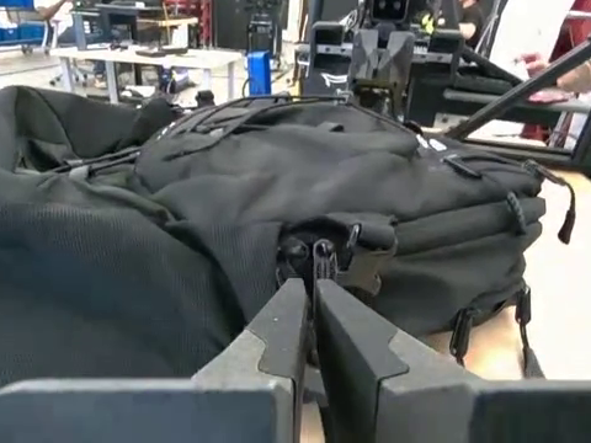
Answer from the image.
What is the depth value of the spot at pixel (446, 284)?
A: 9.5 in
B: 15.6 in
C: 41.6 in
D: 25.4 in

A: 9.5 in

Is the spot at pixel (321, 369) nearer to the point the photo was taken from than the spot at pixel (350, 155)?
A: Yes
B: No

A: Yes

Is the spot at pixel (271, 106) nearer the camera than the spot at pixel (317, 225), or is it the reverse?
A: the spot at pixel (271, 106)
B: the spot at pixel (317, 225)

B: the spot at pixel (317, 225)

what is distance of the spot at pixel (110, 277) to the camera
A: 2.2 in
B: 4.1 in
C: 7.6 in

C: 7.6 in

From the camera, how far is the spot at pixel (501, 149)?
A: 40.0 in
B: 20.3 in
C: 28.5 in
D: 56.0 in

C: 28.5 in

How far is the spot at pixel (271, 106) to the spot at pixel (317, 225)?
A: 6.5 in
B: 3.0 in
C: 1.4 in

A: 6.5 in

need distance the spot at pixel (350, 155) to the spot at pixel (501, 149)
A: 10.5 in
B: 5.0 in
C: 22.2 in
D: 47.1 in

C: 22.2 in

